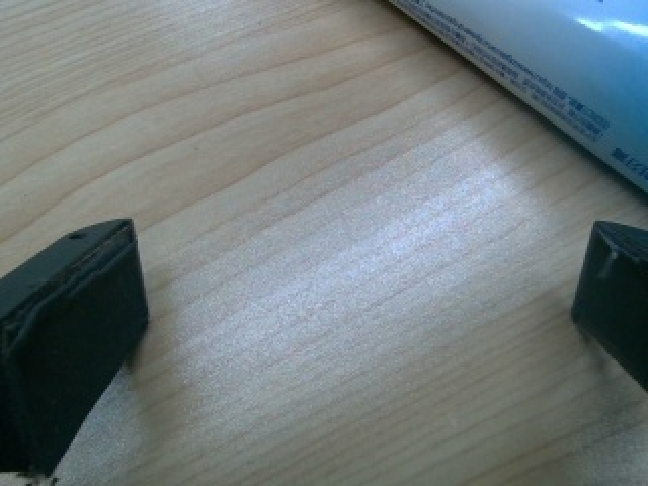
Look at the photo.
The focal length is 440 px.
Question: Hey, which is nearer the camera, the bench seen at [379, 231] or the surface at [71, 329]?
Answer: Of the bench seen at [379, 231] and the surface at [71, 329], the one in front from the camera's view is the surface at [71, 329].

